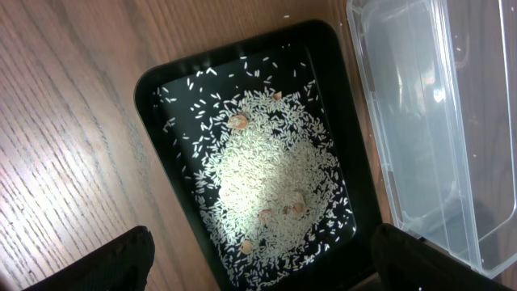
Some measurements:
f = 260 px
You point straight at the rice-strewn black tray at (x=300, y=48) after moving 43 mm to the right and 43 mm up.
